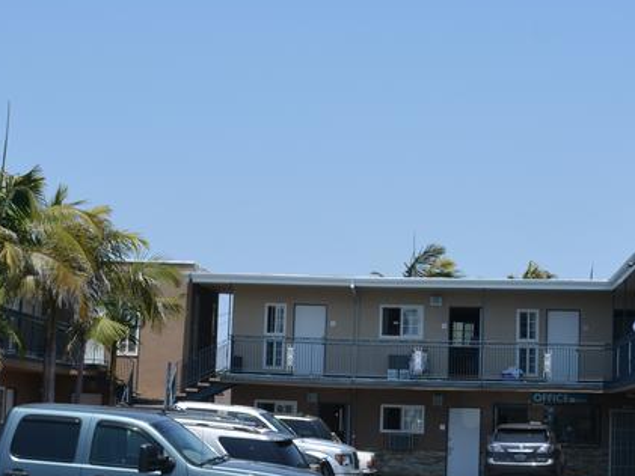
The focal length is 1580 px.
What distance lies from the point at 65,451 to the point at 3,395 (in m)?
19.5

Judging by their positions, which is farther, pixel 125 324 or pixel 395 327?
pixel 395 327

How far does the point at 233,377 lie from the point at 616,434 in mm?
10390

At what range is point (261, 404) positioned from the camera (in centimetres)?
4395

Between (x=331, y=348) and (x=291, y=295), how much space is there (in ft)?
8.10

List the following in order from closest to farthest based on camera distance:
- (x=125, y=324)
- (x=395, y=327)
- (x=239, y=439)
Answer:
(x=239, y=439)
(x=125, y=324)
(x=395, y=327)

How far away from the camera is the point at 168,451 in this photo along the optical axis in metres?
17.5

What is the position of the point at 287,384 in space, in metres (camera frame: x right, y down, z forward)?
(-0.81, 3.98, 42.79)

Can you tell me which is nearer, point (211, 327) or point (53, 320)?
point (53, 320)

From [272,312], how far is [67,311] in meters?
12.8

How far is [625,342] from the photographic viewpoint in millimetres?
37829

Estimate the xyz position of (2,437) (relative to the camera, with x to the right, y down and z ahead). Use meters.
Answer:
(-3.54, 2.24, 17.87)

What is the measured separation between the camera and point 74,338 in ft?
112

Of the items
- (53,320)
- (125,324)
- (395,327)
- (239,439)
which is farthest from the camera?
(395,327)

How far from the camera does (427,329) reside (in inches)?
1719

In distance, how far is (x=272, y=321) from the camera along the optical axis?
44.0 metres

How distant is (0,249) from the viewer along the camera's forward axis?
28.4 meters

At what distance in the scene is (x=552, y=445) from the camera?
36.6 m

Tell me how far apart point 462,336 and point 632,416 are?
513cm

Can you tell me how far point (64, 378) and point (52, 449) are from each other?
22585 millimetres

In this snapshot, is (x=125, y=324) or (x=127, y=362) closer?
(x=125, y=324)

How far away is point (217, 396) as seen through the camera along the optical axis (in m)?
45.3

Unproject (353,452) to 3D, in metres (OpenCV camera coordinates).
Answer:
(0.78, 4.59, 33.74)
